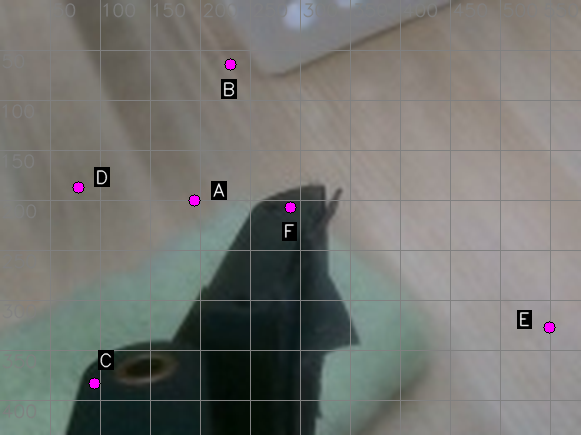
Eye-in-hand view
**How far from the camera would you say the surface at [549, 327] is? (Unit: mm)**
158 mm

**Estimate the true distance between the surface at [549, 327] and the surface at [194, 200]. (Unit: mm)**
95 mm

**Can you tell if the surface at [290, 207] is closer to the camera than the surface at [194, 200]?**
yes

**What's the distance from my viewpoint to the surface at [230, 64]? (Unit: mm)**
216 mm

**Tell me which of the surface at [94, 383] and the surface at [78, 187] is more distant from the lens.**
the surface at [78, 187]

